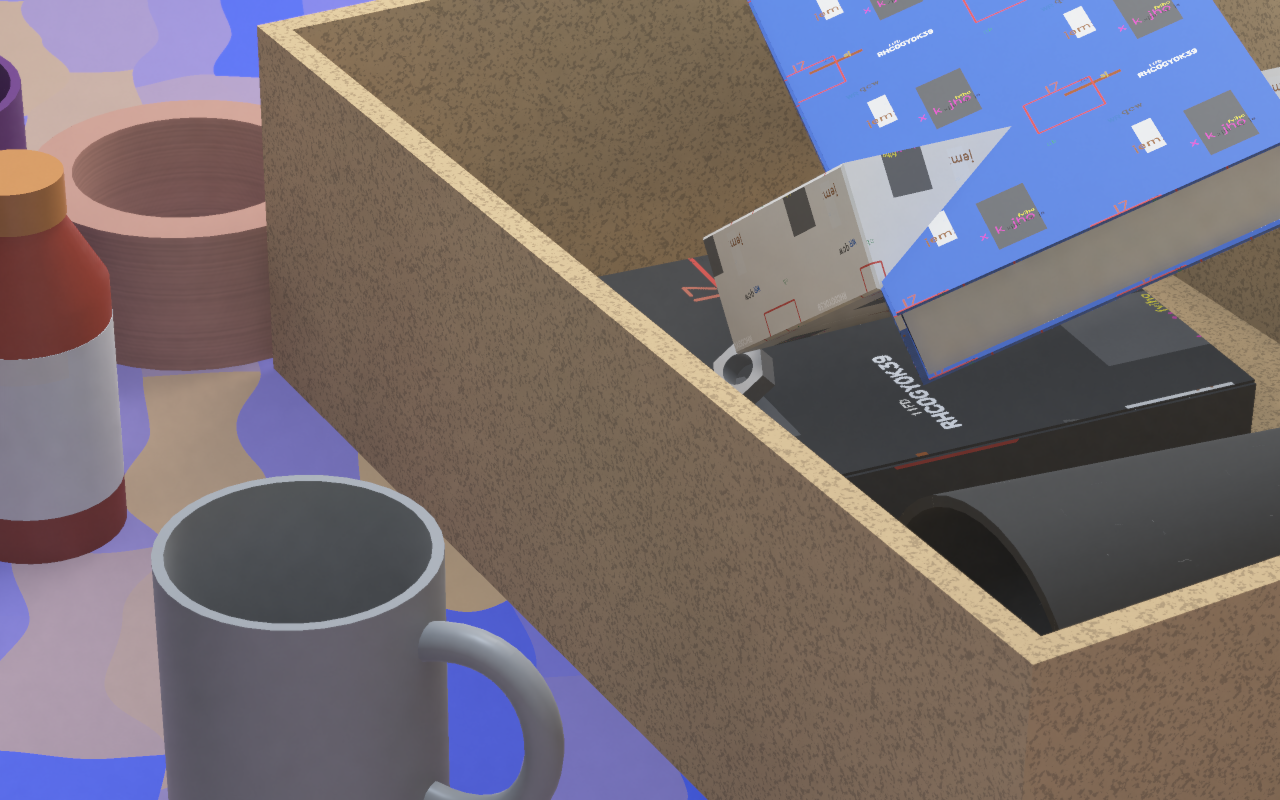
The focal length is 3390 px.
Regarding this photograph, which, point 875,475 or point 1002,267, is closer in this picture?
point 1002,267

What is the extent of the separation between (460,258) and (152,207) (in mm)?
244

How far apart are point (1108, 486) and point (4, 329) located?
323 millimetres

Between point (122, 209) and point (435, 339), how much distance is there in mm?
217

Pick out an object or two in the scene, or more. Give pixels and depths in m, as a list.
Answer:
- mug [324, 677]: 0.816 m

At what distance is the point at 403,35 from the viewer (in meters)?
1.06

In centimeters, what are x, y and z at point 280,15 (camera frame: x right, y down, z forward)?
(-14.3, -15.3, 134.6)

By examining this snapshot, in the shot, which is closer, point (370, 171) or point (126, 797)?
point (126, 797)

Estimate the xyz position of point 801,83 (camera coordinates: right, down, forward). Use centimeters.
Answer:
(4.9, -9.5, 102.1)

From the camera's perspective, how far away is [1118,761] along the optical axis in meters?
0.77

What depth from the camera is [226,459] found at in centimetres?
104.6

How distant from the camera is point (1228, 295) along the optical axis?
1.13 m

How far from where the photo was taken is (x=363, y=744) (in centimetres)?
83.0

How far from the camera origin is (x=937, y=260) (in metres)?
0.94

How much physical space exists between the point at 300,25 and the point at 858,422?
0.21 metres

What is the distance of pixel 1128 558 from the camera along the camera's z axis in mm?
804

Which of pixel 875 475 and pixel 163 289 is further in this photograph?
pixel 163 289

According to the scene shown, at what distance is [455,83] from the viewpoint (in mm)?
1074
